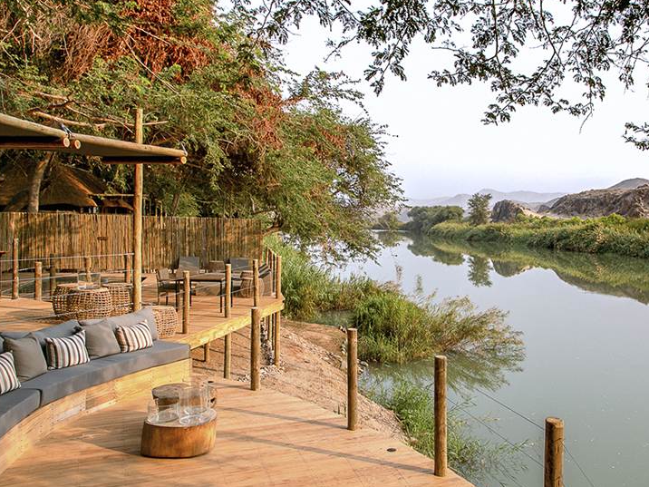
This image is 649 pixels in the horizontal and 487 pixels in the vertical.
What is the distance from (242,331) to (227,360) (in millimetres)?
2935

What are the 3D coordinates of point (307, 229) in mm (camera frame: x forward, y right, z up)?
(13301, -443, 357)

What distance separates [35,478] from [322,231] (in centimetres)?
1063

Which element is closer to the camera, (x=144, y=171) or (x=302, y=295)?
(x=144, y=171)

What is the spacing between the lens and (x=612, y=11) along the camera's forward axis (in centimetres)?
466

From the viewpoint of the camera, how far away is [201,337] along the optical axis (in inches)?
270

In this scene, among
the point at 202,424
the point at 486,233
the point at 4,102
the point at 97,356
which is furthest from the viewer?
the point at 486,233

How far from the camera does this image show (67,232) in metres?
10.9

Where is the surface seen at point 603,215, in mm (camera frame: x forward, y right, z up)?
(43169, 23279, 2360)

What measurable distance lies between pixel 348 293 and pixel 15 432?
40.7 ft

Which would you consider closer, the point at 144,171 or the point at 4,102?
the point at 4,102

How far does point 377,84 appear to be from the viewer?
5.22 meters

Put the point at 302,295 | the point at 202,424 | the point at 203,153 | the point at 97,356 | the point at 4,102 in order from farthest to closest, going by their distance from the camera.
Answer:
the point at 302,295 → the point at 203,153 → the point at 4,102 → the point at 97,356 → the point at 202,424

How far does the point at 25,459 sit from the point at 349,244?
1246 cm

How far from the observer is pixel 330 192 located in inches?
580

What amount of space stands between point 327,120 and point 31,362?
1184 centimetres

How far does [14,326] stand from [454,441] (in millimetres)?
6022

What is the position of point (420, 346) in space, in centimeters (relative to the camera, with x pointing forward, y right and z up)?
(1121, 208, -225)

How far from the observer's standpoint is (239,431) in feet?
14.0

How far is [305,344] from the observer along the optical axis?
11.7m

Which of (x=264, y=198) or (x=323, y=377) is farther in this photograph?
(x=264, y=198)

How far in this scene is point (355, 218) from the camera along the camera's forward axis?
16.4 m

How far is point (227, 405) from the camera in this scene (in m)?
4.88
